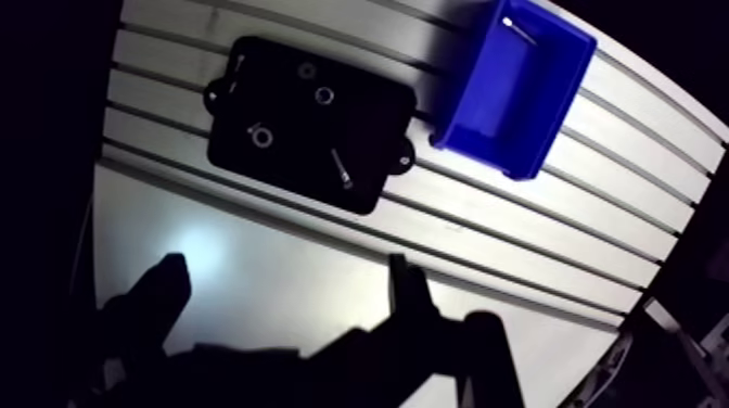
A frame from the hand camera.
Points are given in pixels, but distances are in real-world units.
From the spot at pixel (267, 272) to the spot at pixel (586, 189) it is 41.5 centimetres.
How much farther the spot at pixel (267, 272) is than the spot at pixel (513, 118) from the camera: 9.5 centimetres.
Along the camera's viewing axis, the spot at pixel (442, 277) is 51.2 centimetres out.
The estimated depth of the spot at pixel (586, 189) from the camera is 46.0 centimetres.
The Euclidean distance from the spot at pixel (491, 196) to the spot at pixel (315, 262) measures 22.5 centimetres.
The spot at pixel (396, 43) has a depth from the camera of 39.9 centimetres.
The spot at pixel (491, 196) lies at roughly 46.6 centimetres from the camera.
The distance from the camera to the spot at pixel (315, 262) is 50.4 centimetres.
